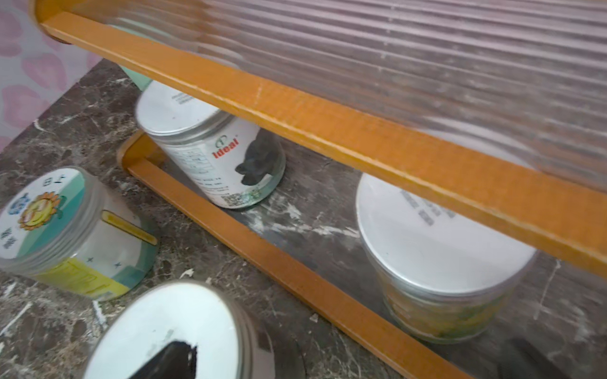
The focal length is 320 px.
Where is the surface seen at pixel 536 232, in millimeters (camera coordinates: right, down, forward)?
(67, 12, 84)

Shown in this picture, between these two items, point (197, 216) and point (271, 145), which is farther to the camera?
point (197, 216)

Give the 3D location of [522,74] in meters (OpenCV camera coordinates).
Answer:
(0.089, -0.043, 0.117)

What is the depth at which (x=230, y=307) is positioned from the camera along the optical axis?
0.170m

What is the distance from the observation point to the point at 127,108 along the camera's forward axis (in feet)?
1.614

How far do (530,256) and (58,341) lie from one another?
38.0cm

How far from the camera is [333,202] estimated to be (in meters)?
0.296

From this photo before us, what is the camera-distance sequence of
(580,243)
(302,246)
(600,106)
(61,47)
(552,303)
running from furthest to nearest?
(61,47) → (302,246) → (552,303) → (600,106) → (580,243)

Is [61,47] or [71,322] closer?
[71,322]

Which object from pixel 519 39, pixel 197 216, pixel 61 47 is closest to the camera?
pixel 519 39

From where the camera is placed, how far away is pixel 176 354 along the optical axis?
0.094 meters

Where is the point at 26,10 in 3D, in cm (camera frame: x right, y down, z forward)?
(-42.2, -25.9, 53.9)

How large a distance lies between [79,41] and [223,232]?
169mm

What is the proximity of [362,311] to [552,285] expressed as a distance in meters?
0.135

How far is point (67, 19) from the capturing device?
270mm

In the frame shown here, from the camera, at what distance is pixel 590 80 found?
0.349 ft

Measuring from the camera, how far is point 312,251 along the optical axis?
0.279m

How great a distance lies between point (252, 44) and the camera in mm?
187

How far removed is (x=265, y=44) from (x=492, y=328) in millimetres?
226

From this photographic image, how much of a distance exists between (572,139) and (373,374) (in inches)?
7.38

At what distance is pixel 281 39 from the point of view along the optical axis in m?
0.181

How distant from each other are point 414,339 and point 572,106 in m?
0.161

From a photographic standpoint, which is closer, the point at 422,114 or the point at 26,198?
the point at 422,114
